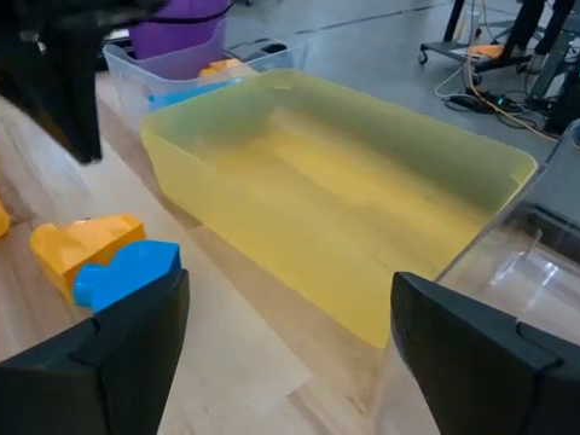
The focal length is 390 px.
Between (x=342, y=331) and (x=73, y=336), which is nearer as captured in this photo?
(x=73, y=336)

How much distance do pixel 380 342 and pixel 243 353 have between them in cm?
8.3

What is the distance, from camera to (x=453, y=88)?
112.48 inches

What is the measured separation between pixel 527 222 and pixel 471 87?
2.813 metres

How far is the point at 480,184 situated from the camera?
348mm

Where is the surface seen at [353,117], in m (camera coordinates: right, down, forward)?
(0.068, -0.108, 0.436)

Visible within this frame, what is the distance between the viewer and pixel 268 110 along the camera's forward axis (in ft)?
1.437

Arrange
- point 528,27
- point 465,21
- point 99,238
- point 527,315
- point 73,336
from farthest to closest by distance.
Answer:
point 465,21 > point 528,27 > point 527,315 > point 99,238 > point 73,336

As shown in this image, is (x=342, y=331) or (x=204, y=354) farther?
(x=342, y=331)

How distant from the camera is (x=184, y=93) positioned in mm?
357

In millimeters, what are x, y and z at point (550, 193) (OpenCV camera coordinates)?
(199, -18, 319)

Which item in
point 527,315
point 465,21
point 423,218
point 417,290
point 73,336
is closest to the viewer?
point 73,336

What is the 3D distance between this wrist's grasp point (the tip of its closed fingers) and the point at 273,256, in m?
0.165

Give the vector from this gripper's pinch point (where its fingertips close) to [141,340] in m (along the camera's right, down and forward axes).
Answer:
(-0.029, 0.004, -0.038)

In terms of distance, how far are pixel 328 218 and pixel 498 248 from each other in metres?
0.134

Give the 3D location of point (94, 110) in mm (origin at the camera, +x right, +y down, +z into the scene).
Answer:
(-123, -67, 238)

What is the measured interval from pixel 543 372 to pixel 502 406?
0.48 inches

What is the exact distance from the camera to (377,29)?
12.624 feet

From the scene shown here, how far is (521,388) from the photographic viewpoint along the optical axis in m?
0.065

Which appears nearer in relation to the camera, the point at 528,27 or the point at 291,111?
the point at 291,111

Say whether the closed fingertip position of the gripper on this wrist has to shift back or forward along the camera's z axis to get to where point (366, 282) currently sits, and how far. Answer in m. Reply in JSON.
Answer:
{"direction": "forward", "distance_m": 0.122}

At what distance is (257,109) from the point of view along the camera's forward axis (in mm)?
424

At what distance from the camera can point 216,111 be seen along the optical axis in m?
0.380

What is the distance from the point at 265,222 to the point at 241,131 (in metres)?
0.186

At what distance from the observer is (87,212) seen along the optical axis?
0.316 m

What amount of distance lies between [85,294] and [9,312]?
6.0 cm

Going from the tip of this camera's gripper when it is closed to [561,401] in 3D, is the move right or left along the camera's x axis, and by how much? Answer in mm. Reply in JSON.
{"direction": "right", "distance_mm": 37}
